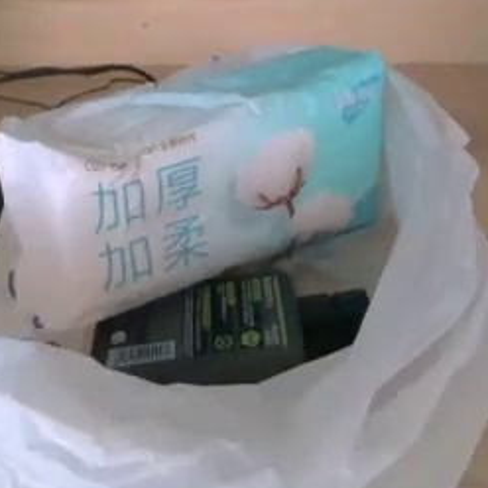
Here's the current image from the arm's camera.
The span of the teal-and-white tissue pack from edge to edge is 9.4 centimetres.
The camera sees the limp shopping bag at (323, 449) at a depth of 17.3 centimetres.
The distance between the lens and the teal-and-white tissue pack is 28.1 centimetres.
